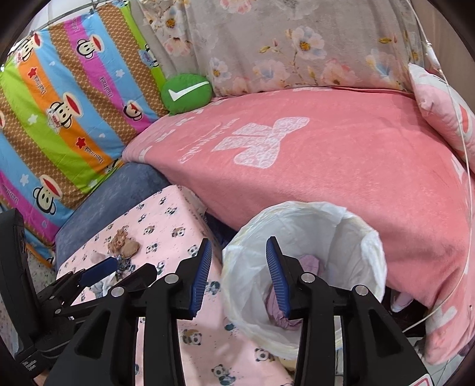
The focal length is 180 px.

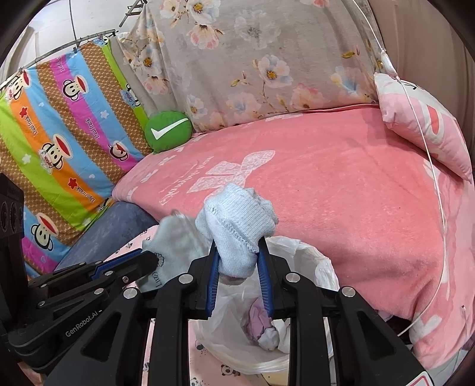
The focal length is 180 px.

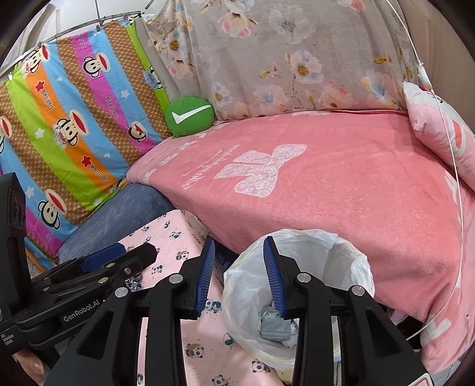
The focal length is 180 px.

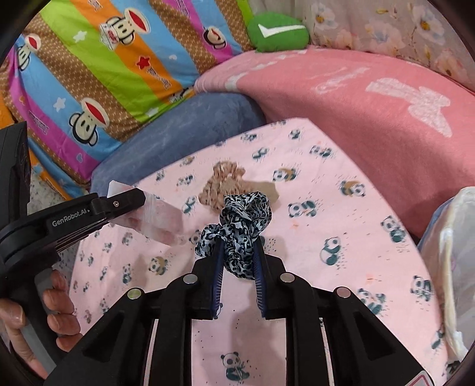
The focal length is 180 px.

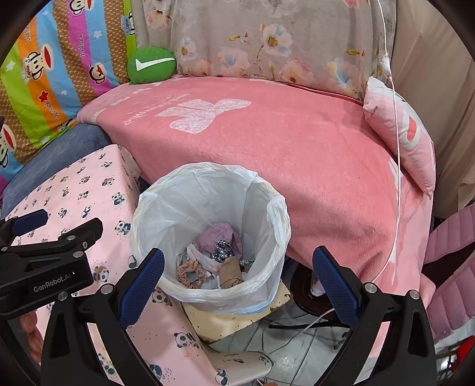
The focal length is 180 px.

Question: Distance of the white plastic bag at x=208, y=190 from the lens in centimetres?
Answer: 38.2 cm

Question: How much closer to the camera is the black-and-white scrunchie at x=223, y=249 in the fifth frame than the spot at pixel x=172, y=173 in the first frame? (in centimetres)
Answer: 21.8 cm

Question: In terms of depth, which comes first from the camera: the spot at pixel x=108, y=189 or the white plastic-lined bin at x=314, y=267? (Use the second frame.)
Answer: the white plastic-lined bin at x=314, y=267

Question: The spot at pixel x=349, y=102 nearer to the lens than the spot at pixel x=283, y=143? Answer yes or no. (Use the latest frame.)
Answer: no

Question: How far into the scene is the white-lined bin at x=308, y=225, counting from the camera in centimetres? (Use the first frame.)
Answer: 32.8 cm

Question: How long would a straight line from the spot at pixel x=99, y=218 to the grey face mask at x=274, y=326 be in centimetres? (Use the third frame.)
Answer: 96.4 cm

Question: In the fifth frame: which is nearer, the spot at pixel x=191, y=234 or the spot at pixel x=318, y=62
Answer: the spot at pixel x=191, y=234

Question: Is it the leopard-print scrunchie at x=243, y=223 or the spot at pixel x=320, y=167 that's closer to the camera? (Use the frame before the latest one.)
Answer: the leopard-print scrunchie at x=243, y=223

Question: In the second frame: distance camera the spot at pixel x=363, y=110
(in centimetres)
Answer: 56.7 cm

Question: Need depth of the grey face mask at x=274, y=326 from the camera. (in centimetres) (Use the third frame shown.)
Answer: 35.1 cm

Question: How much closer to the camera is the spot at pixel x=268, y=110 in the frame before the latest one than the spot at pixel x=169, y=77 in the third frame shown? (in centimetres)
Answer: 48.3 cm

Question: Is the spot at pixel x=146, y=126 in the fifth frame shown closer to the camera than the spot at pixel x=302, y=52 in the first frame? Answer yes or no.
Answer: yes

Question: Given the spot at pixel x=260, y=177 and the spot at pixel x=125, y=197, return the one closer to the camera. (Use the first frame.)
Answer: the spot at pixel x=260, y=177

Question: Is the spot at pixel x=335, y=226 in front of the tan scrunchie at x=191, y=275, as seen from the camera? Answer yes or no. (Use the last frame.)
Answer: yes

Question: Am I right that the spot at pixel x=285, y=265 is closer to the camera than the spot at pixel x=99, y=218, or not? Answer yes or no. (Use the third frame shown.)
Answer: yes

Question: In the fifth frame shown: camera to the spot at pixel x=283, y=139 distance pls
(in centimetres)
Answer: 38.4 cm

